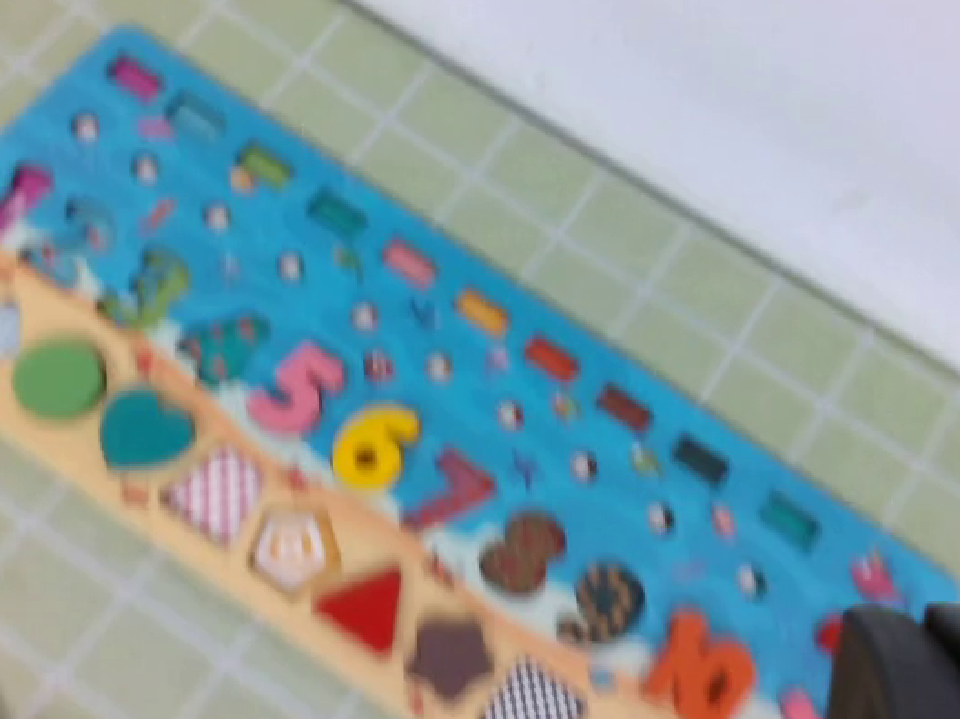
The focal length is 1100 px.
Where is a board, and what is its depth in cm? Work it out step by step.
Location: (445, 405)
Edge pixels: (283, 630), (517, 285)
Apparent size = √((517 − 283)² + (630 − 285)²) = 417 px
True size ≈ 18.4 cm
Distance = focal length × true size ÷ apparent size = 1100 × 18.4 ÷ 417 = 48.5 cm
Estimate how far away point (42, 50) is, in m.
0.51
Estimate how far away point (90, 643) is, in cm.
43.1
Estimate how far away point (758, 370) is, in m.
0.52
